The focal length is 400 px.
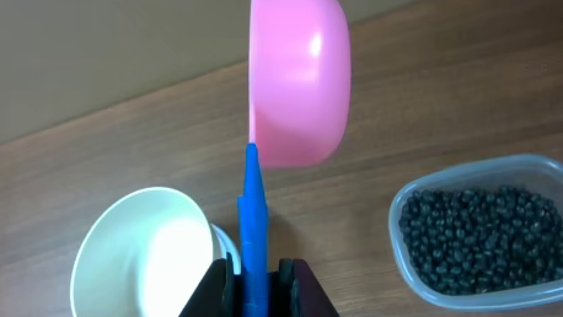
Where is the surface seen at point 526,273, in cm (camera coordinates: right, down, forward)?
(20.8, 9.7, 35.4)

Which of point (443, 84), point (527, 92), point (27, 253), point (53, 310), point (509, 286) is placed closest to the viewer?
point (509, 286)

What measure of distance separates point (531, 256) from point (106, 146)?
0.586 meters

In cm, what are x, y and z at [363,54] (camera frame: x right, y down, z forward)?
(11.5, -14.7, 56.1)

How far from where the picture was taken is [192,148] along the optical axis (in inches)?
22.93

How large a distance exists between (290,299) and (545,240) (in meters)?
0.372

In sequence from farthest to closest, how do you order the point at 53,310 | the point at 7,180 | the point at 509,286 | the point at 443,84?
the point at 7,180 → the point at 53,310 → the point at 443,84 → the point at 509,286

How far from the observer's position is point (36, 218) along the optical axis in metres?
0.619

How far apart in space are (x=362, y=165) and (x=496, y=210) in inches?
5.99

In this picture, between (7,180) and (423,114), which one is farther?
(7,180)

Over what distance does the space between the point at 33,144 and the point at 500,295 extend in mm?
742

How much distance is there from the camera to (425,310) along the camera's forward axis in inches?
15.83

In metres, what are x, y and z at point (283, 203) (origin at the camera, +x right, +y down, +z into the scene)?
(0.002, 0.055, 0.498)

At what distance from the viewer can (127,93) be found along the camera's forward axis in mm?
664

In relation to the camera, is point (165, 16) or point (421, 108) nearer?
point (421, 108)

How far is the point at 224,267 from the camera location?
0.086 meters

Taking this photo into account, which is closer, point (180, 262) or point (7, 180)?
point (180, 262)

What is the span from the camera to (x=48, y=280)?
558 millimetres

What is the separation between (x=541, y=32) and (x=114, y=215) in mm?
555

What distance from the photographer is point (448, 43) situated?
526mm

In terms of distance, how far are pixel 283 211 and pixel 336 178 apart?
76mm

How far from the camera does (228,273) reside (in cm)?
8.4

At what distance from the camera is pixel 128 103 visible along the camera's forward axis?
67.0 cm
